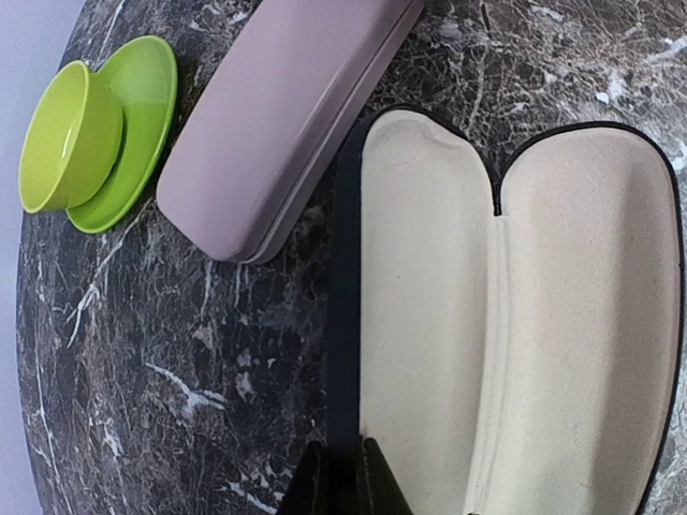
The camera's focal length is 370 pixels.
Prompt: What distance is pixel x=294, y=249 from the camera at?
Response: 170 millimetres

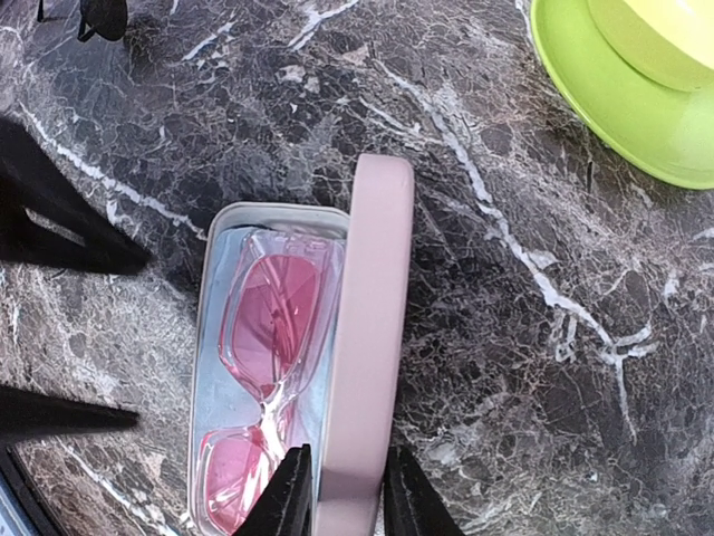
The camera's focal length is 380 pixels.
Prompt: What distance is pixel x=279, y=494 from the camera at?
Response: 69 millimetres

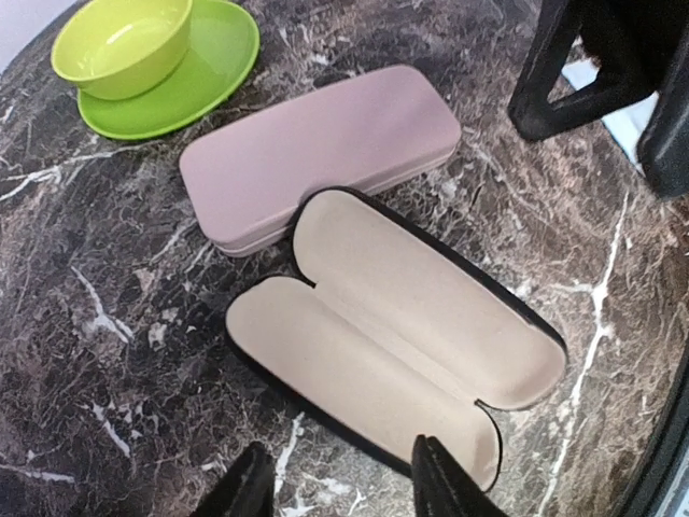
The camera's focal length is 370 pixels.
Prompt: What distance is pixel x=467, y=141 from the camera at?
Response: 238 millimetres

